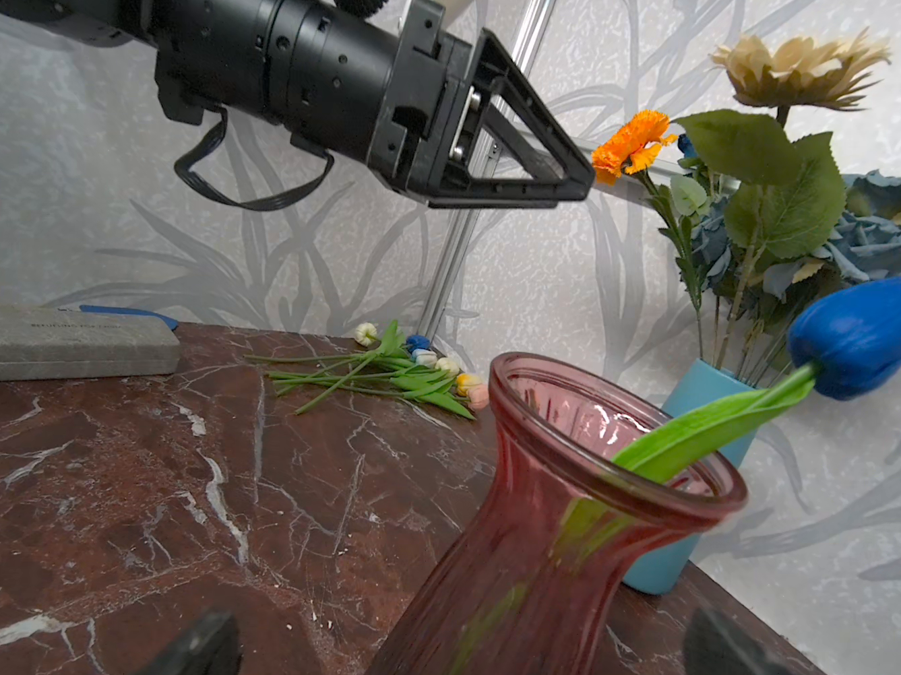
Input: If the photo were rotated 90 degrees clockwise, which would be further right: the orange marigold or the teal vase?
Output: The orange marigold.
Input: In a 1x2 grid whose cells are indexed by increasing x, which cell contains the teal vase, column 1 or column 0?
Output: Column 1.
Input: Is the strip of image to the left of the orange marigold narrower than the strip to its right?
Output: No.
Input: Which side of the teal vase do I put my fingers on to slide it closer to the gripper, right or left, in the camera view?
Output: Right.
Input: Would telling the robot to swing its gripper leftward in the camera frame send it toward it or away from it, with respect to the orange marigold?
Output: Away from it.
